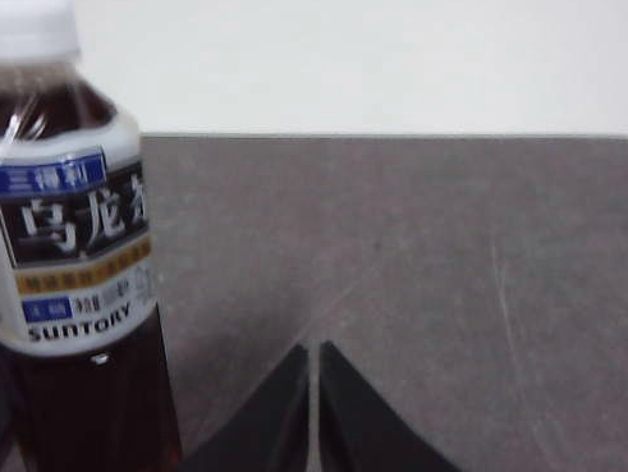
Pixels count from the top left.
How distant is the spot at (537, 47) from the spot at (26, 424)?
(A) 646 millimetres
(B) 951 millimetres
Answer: A
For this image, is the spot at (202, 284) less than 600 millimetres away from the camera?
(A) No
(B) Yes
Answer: B
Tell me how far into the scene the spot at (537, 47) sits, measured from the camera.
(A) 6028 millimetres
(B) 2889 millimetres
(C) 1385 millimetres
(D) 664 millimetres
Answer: D
